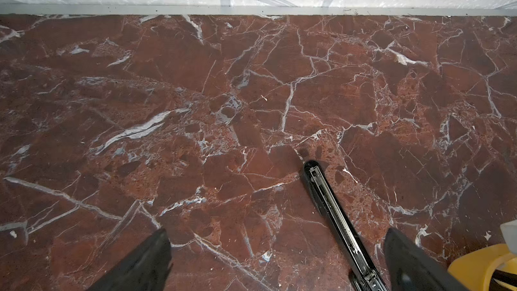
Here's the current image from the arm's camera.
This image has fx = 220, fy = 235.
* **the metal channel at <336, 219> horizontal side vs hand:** right
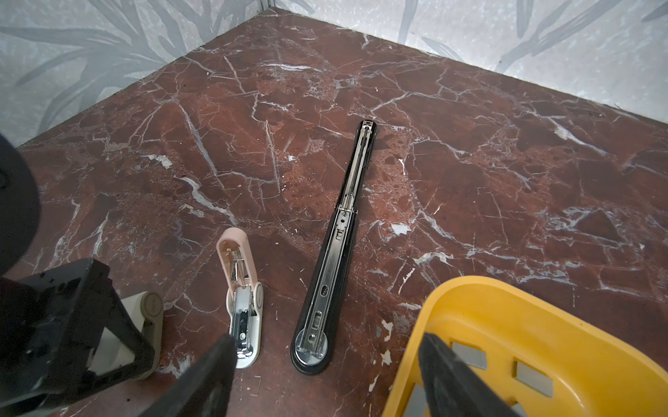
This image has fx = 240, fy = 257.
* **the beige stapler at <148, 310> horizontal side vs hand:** left
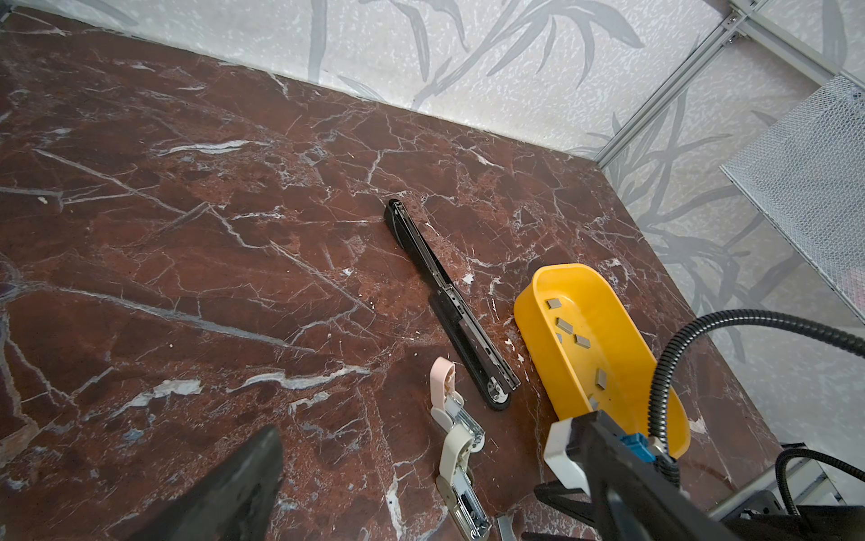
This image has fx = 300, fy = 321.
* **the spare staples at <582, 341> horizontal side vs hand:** right
